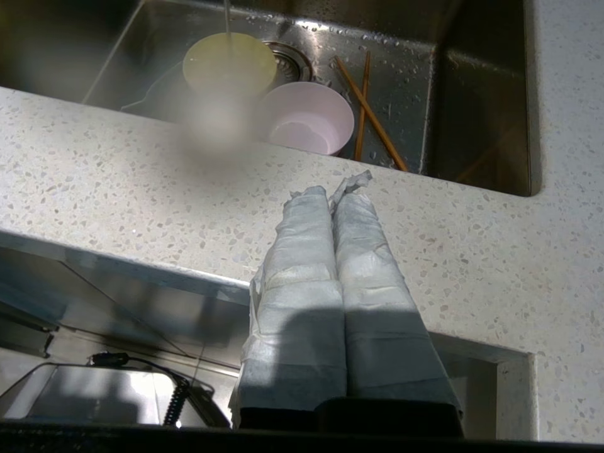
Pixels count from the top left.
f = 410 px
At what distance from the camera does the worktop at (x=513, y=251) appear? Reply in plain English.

I'd estimate 23.7 centimetres.

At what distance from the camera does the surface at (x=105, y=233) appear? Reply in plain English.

I'd estimate 23.1 centimetres.

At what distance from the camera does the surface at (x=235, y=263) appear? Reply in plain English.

I'd estimate 22.5 centimetres.

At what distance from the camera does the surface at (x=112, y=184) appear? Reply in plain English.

I'd estimate 24.5 centimetres.

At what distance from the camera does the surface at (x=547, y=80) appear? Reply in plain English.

I'd estimate 30.7 centimetres.

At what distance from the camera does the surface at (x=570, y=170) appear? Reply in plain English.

I'd estimate 26.7 centimetres.

